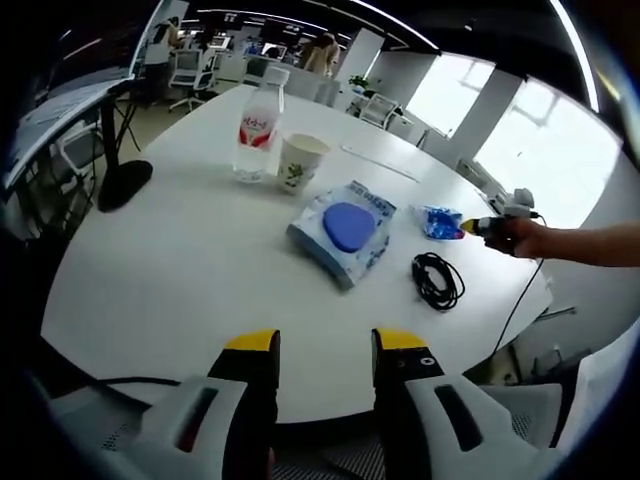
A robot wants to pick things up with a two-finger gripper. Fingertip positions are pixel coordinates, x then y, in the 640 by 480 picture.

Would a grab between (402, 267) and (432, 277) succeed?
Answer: Yes

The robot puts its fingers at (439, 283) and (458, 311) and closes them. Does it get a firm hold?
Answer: Yes

